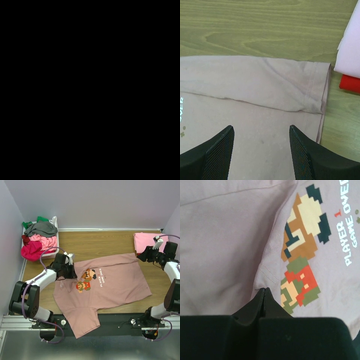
Input: How far must the end effector move forward until its tips are level with the shirt at (257, 88)? No need to be exact.
Output: about 140 millimetres
Input: what sideways move puts the gripper in line with the shirt at (257, 88)? No need to be exact.
Output: left by 10 millimetres
